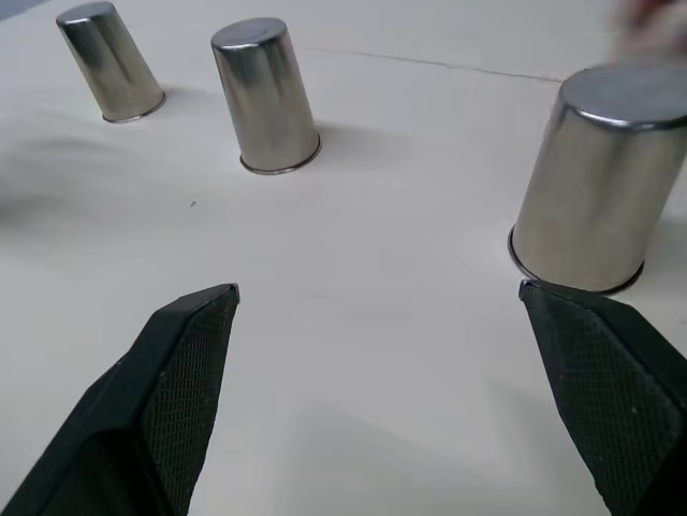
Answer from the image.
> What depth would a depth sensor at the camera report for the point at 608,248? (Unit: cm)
about 17.0 centimetres
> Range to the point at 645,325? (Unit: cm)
about 7.1 centimetres
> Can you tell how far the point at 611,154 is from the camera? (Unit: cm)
about 14.7 centimetres
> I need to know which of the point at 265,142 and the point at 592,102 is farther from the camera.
the point at 265,142
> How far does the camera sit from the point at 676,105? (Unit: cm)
about 14.2 centimetres
